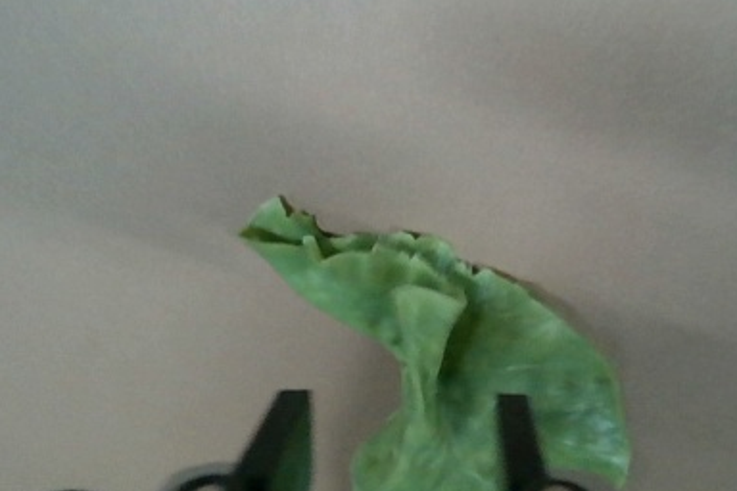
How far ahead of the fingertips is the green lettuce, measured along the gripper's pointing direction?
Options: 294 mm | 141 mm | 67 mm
67 mm
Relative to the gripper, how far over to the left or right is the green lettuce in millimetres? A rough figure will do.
right: 17 mm
